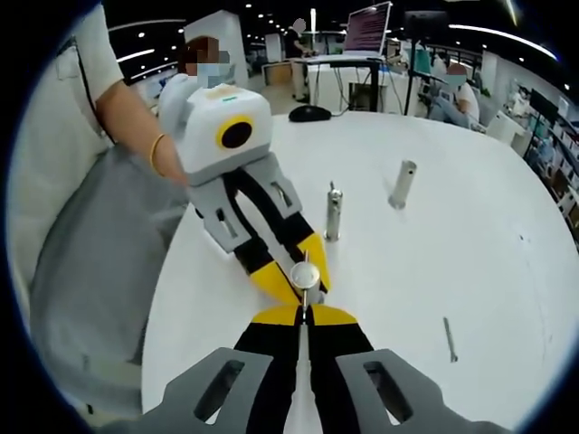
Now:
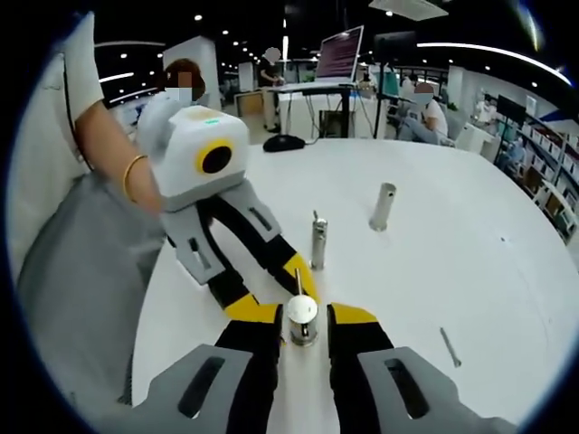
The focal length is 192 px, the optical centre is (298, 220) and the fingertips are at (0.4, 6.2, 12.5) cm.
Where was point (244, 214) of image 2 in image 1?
[266, 189]
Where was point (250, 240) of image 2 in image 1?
[270, 215]
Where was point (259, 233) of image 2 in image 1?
[278, 209]
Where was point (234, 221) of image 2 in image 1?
[257, 194]
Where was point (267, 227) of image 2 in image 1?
[287, 203]
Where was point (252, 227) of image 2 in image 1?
[273, 202]
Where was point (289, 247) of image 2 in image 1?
[306, 226]
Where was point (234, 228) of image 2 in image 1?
[257, 201]
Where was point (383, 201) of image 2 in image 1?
[402, 178]
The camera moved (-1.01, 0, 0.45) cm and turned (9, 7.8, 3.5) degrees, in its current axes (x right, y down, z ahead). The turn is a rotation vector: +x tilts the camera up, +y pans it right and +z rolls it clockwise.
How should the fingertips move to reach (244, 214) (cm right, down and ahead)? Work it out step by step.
Match in image 1: (266, 189)
Lens distortion: too large to triangulate
Depth ≈ 15.2 cm
Right of the camera = (x − centre x) × depth ÷ focal length = (244 − 298) × 15.2 ÷ 192 = -4.3 cm
Down from the camera = (y − centre y) × depth ÷ focal length = (214 − 220) × 15.2 ÷ 192 = -0.5 cm
Offset = (right, down, depth) − fingertips = (-4.3, -0.5, 15.2) − (0.4, 6.2, 12.5) = (-4.7, -6.7, 2.7) cm
If I closed now, would that point be between the fingertips? no
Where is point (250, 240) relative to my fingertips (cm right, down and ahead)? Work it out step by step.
Match in image 1: (270, 215)
Lens distortion: too large to triangulate
Depth ≈ 15.6 cm
Right of the camera ≈ -4.1 cm
Down from the camera ≈ 1.7 cm
Offset = (right, down, depth) − fingertips = (-4.1, 1.7, 15.6) − (0.4, 6.2, 12.5) = (-4.5, -4.5, 3.1) cm
If I closed now, would that point be between the fingertips? no
